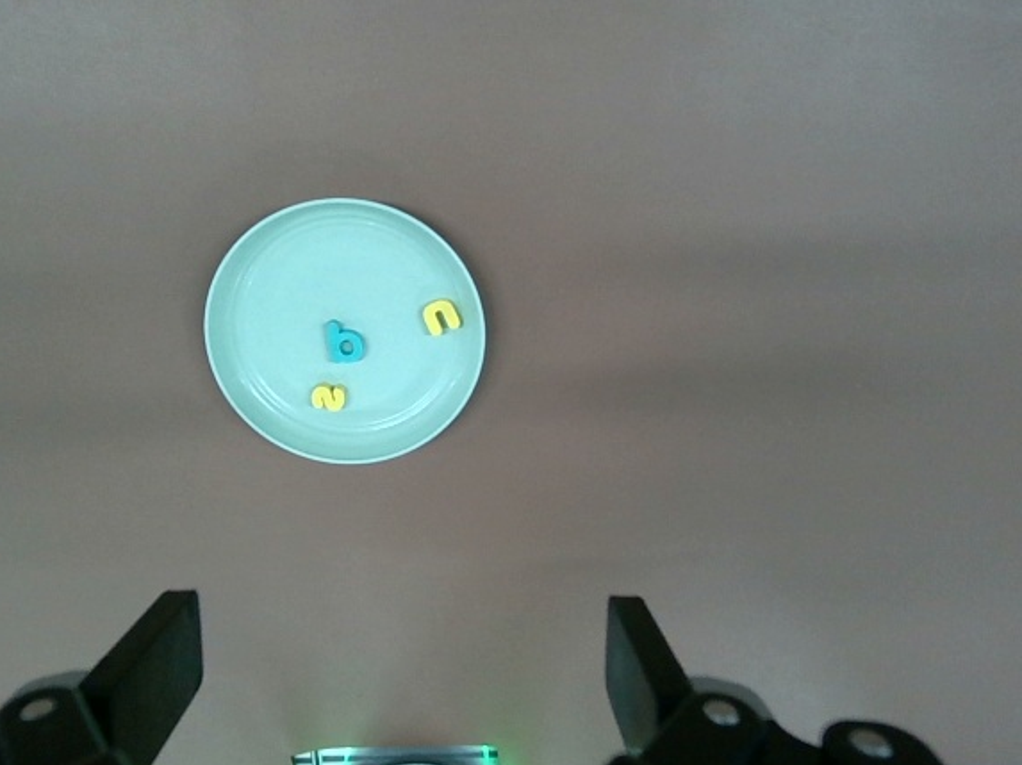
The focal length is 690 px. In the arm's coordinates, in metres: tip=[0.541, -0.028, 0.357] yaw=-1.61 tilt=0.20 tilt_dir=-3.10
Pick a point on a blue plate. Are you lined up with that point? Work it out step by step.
Blue plate: at (346, 334)
Going straight down, the gripper lands at: (427, 289)
Error right in the image ≈ -0.060 m
Error up in the image ≈ -0.032 m
Image right, in the arm's axes = (cos(yaw), sin(yaw)) = (cos(-1.61), sin(-1.61)) = (-0.039, -0.999)
Image up, in the arm's axes = (-sin(yaw), cos(yaw)) = (0.999, -0.039)
Move = error right × image right + error up × image up = -0.060 × (-0.039, -0.999) + (-0.032) × (0.999, -0.039) = (-0.030, 0.061) m
Goal = tip + move = (0.541, -0.028) + (-0.030, 0.061) = (0.511, 0.033) m
Distance to move = √((-0.030)² + 0.061²) = 0.068 m
Lined up (within 0.02 m)? 0.068 ≥ 0.02, so no
